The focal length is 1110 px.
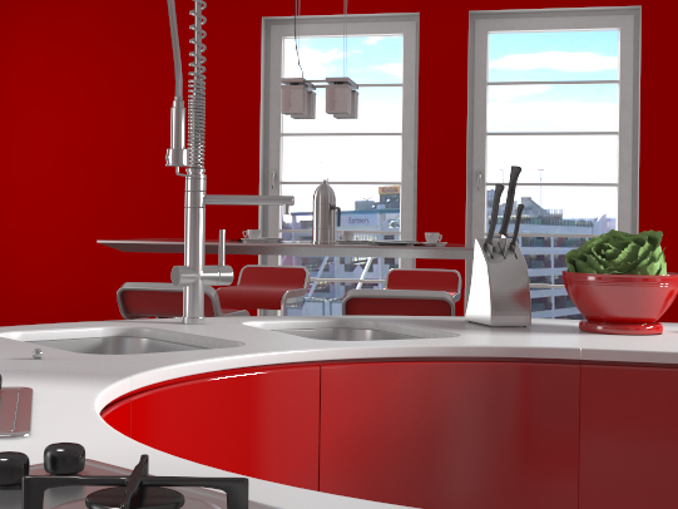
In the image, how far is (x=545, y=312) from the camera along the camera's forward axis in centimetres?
689

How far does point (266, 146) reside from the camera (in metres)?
7.17

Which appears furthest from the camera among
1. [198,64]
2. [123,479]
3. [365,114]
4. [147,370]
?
[365,114]

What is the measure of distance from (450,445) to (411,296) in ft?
6.61

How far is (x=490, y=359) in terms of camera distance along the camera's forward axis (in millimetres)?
1952

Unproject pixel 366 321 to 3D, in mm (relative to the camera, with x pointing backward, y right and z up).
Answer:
(-2407, 58, -144)

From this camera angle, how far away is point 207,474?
897 mm

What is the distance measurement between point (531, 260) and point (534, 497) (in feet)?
16.5

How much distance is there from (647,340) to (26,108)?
5.97m

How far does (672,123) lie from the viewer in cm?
662

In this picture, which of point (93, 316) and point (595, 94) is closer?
point (595, 94)

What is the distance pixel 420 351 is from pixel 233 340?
321 mm

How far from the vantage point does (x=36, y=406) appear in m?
1.20

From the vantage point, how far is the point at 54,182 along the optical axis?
7289 millimetres

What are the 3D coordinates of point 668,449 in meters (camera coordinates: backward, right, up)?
(-1.91, 0.55, -0.32)

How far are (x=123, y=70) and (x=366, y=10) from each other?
64.6 inches

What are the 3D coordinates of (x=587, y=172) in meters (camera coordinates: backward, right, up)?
(-6.83, 1.50, 0.50)

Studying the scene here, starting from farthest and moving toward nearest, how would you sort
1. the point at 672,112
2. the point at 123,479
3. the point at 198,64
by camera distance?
1. the point at 672,112
2. the point at 198,64
3. the point at 123,479

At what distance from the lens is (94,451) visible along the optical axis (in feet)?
3.18

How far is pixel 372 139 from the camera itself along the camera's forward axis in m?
7.05

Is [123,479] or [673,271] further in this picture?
[673,271]

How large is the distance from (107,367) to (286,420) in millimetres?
371

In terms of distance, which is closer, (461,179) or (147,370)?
(147,370)
